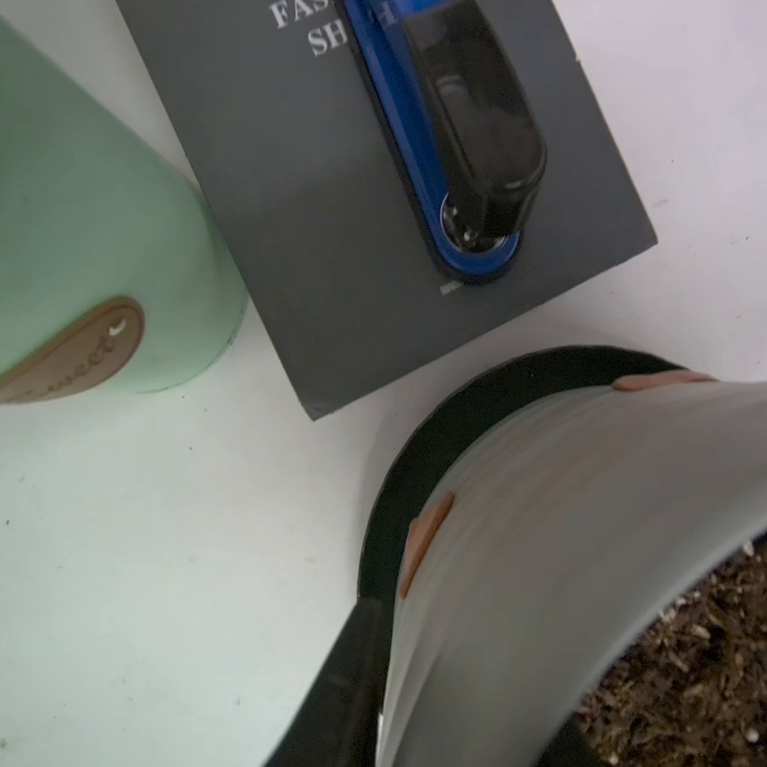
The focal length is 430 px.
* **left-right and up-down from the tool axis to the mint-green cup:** 89 millimeters left, 76 millimeters up
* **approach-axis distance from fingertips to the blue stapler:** 84 millimeters
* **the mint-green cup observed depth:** 90 millimeters
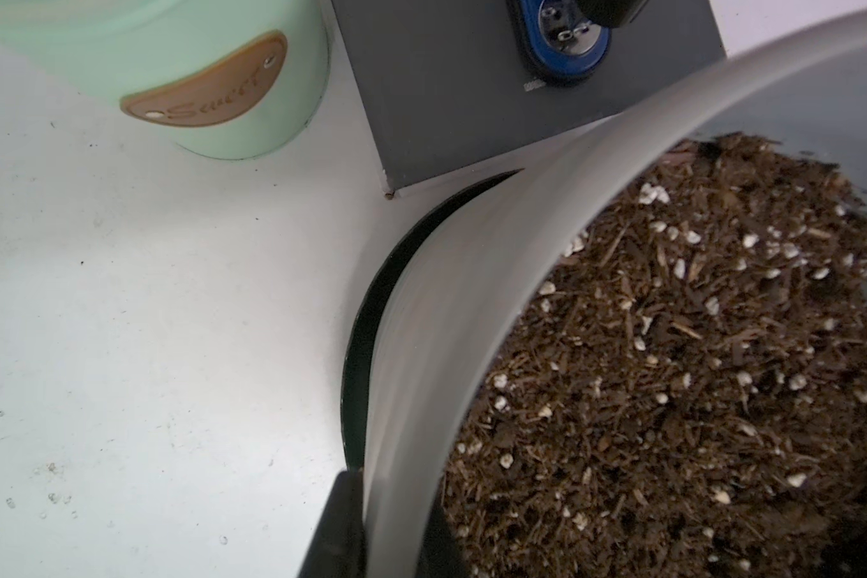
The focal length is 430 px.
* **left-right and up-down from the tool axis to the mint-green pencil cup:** 50 millimeters left, 88 millimeters up
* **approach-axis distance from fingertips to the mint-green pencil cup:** 52 millimeters
